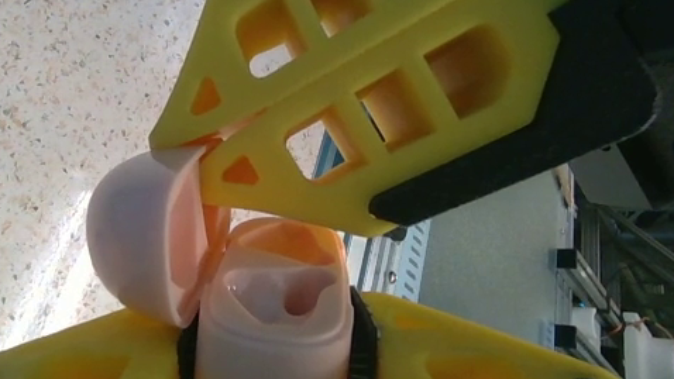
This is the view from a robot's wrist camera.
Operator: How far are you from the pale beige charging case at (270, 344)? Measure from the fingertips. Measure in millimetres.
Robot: 28 millimetres
